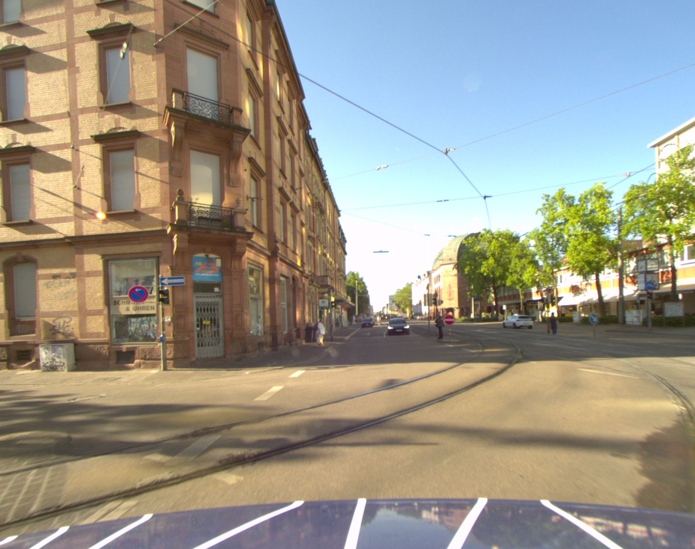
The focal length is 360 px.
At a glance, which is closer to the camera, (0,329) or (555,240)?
(0,329)

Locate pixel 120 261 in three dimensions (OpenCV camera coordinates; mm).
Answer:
(-8136, -387, 13347)

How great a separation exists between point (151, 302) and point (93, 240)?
10.5ft

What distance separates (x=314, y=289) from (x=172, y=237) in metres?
17.4

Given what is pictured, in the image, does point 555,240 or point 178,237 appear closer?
point 178,237

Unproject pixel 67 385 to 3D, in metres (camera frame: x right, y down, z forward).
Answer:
(-9.18, 3.71, 11.75)

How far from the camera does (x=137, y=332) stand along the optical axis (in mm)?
12968

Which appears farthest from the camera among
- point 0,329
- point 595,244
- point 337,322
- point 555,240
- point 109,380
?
point 555,240

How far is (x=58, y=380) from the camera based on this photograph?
12.5 m

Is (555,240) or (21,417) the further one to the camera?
(555,240)

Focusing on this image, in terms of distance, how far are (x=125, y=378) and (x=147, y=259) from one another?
13.8ft

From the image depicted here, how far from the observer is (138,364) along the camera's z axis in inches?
501

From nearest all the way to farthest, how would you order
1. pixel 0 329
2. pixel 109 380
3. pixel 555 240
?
1. pixel 109 380
2. pixel 0 329
3. pixel 555 240

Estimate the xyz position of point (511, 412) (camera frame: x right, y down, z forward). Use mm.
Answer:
(3994, 3354, 8158)

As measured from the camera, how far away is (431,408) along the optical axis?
892cm

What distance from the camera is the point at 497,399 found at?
9546 mm

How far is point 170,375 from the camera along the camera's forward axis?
43.8 feet

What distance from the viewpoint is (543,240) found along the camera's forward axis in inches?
1915

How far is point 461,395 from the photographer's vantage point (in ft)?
33.7

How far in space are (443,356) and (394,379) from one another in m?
9.52

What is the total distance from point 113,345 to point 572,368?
1849 centimetres

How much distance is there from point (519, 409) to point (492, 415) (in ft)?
3.13

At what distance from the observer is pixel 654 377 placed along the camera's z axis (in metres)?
11.8
